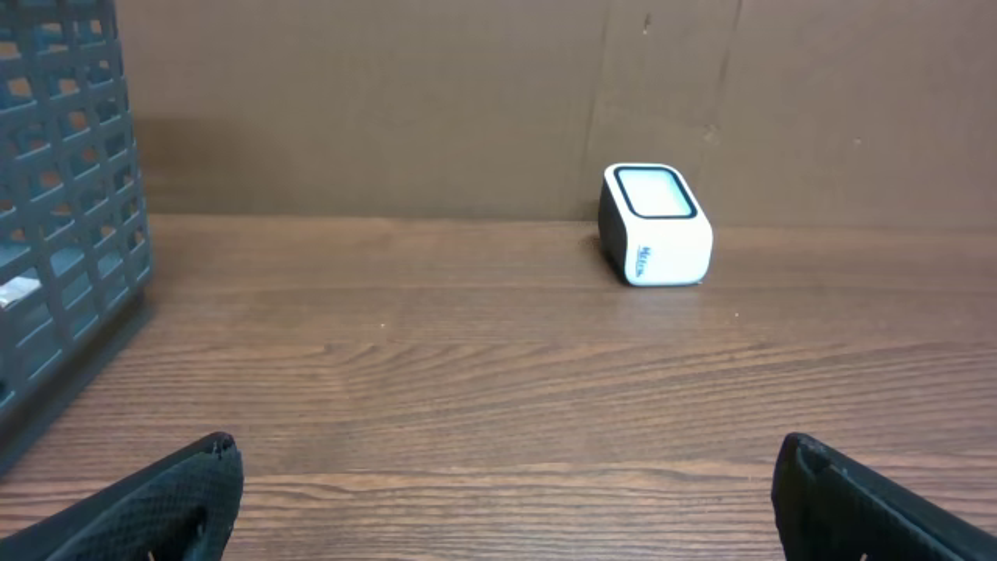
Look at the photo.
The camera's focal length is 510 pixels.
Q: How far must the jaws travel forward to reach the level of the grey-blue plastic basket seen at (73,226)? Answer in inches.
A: 8.4
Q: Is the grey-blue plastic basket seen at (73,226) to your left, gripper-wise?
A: yes
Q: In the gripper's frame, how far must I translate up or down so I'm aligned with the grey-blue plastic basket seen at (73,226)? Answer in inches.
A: 1.2 down
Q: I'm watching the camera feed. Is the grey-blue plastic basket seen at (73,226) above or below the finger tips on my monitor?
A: above
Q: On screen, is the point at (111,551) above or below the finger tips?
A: below
